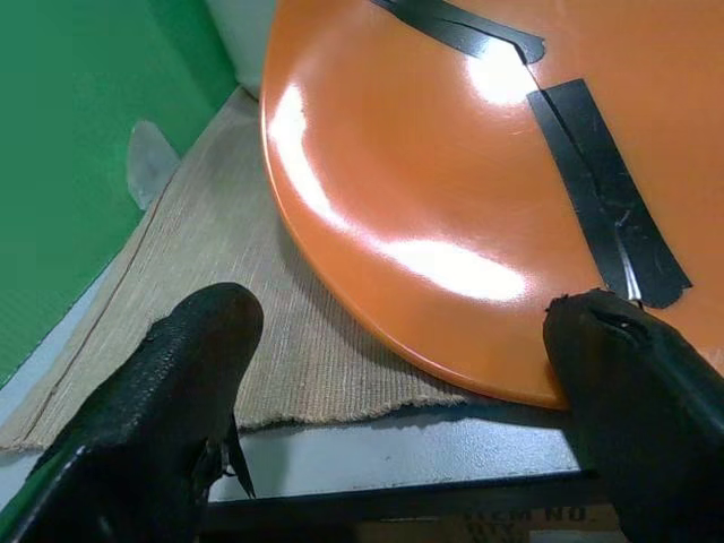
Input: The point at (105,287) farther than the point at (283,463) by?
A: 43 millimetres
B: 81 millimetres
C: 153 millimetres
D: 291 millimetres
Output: B: 81 millimetres
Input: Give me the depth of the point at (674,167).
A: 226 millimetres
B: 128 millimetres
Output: B: 128 millimetres
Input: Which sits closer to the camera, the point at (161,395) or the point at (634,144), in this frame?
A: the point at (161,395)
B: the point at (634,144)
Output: A: the point at (161,395)
